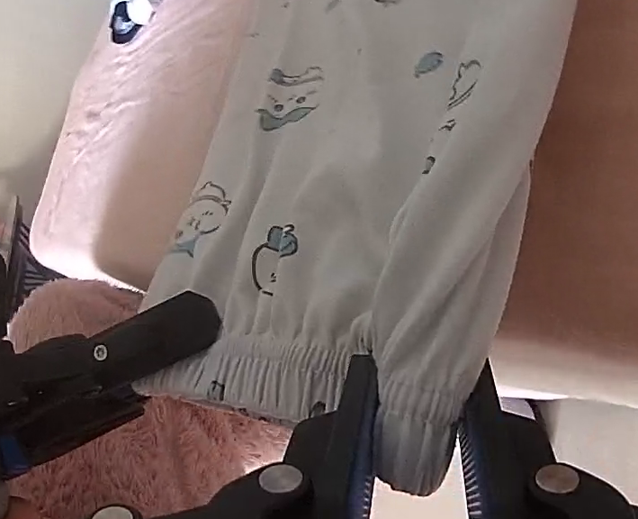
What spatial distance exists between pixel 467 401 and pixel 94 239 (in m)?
0.488

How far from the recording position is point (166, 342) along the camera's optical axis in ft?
0.528

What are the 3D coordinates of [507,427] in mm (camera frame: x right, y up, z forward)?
(31, -29, 88)

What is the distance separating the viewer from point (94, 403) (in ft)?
0.511

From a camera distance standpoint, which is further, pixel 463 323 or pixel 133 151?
pixel 133 151

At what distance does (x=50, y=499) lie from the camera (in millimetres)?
191

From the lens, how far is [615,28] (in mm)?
140

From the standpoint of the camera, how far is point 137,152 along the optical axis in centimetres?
47.3

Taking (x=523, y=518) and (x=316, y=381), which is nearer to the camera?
(x=523, y=518)

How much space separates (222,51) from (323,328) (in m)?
0.300

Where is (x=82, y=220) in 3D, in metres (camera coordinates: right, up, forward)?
(-0.262, 0.040, 0.580)

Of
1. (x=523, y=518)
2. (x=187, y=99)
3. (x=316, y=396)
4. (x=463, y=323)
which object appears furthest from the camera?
(x=187, y=99)

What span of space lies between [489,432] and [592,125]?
9.7 centimetres

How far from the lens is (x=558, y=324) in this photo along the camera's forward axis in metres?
0.135

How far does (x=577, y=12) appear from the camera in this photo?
0.152m

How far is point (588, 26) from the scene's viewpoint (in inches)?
5.81

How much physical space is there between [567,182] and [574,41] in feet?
0.158

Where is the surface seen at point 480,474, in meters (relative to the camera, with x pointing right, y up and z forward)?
(0.024, -0.034, 0.081)

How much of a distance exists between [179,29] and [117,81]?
0.202m

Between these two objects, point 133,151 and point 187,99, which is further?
point 133,151

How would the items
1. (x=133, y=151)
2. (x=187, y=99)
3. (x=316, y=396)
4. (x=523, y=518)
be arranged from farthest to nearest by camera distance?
(x=133, y=151) → (x=187, y=99) → (x=316, y=396) → (x=523, y=518)

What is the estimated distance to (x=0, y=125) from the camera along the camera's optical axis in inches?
74.38
